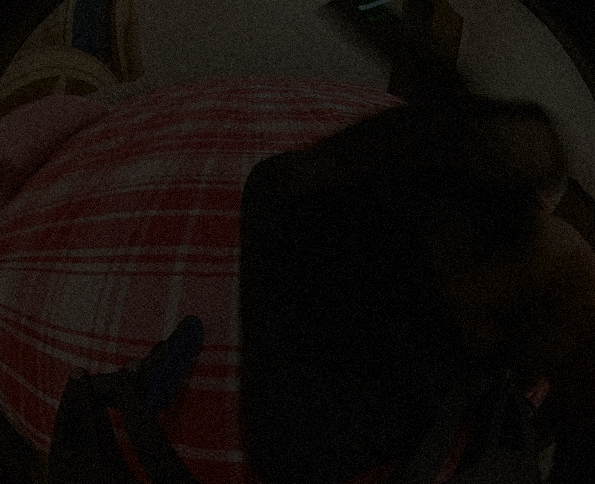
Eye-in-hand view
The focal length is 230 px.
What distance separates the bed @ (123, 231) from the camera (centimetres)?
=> about 14.4 centimetres
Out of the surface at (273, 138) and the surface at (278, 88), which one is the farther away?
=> the surface at (278, 88)
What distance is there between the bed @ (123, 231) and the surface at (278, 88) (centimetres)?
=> about 74.5 centimetres
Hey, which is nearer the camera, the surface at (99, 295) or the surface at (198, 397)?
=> the surface at (198, 397)
